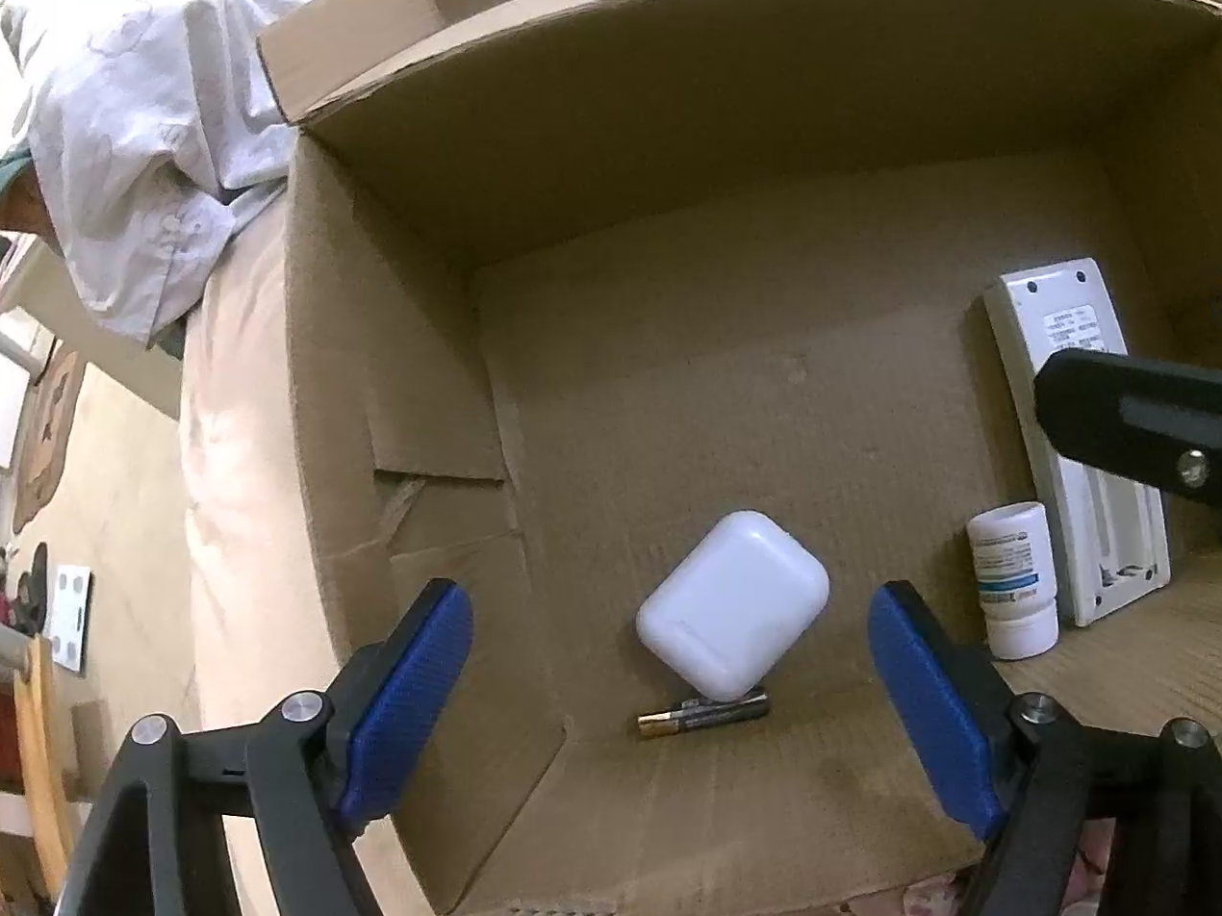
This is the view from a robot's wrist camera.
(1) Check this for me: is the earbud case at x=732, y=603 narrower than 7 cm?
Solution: Yes
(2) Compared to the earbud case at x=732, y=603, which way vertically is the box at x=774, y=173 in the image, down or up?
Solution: Up
